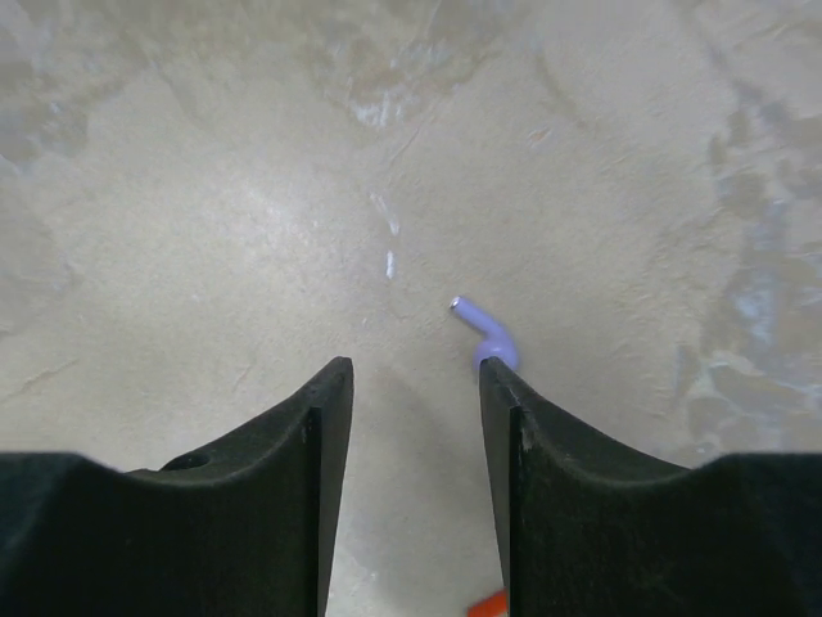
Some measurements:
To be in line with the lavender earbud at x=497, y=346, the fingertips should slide 3 centimetres to the right.
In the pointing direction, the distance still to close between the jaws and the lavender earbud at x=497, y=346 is 3 centimetres.
